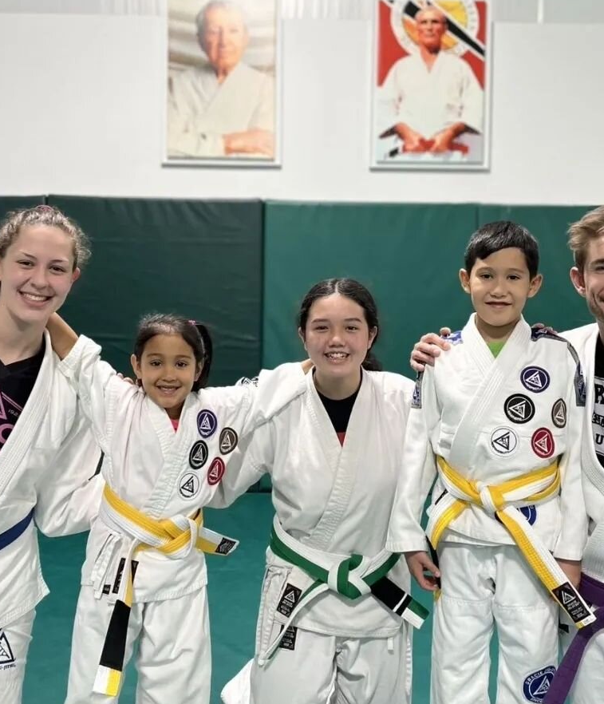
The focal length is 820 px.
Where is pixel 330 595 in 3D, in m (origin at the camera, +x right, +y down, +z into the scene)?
(0.08, 0.70, 2.34)

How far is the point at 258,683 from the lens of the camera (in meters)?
2.34

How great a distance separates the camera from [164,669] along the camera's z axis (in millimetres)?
2120

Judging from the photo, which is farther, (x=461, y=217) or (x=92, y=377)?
(x=461, y=217)

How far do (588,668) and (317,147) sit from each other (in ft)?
15.1

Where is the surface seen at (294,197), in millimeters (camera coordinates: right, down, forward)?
(-53, -1134, 6043)

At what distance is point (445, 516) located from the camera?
7.07ft

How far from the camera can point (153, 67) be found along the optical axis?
5.95 meters

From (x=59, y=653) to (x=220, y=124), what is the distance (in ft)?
13.3

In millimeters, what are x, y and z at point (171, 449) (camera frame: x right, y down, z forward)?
(-340, 254, 2125)

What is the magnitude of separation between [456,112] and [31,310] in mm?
4551

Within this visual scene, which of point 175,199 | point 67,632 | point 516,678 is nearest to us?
point 516,678

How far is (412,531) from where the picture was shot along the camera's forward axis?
7.20ft

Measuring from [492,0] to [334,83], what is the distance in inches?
52.7

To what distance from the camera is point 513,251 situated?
2.10 meters

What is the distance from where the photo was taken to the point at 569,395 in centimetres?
217

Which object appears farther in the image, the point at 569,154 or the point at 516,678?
the point at 569,154

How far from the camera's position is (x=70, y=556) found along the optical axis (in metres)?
4.15

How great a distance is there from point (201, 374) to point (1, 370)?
0.53 metres

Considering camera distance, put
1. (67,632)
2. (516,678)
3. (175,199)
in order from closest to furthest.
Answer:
(516,678), (67,632), (175,199)

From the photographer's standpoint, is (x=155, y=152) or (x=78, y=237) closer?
(x=78, y=237)

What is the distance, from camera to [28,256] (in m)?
2.16

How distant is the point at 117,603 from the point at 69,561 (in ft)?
7.13
